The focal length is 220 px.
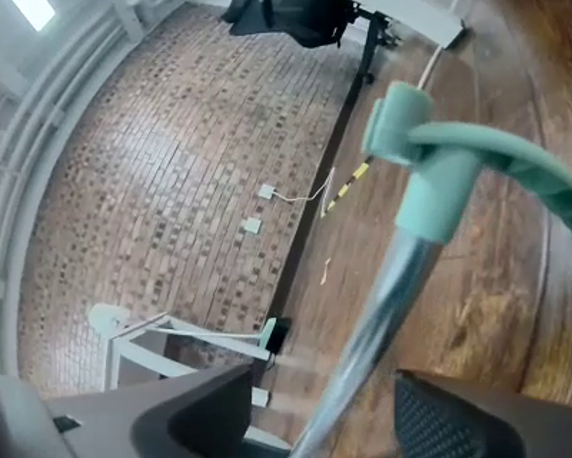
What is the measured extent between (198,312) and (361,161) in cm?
130.6

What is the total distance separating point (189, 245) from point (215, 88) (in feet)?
4.185

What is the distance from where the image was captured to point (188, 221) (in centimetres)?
144.5

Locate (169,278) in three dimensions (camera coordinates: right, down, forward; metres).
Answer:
(-0.785, 0.306, 1.366)

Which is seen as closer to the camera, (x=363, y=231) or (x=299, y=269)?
(x=363, y=231)

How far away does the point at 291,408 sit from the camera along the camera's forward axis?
438 mm

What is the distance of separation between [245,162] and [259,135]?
0.244m

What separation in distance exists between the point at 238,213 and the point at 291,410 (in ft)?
3.984

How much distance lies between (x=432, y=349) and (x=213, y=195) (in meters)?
1.526

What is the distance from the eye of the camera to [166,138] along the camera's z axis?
1553 mm

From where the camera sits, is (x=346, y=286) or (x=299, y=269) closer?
(x=346, y=286)

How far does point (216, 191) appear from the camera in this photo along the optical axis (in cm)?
149.2

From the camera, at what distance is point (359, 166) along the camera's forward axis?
0.643 metres

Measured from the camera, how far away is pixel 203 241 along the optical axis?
1425mm

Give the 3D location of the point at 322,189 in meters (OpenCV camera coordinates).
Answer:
(0.254, -0.284, 1.522)

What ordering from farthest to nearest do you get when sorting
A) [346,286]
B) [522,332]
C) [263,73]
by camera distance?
1. [263,73]
2. [346,286]
3. [522,332]

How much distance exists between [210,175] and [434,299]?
157.6 centimetres

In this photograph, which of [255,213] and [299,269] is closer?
[299,269]

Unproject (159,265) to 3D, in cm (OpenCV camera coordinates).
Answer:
(-85.9, 22.2, 138.0)

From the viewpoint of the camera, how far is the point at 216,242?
1.426m

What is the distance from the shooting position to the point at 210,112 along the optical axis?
1.608m

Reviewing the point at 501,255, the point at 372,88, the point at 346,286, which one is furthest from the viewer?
the point at 372,88

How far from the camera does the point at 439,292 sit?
0.137 metres
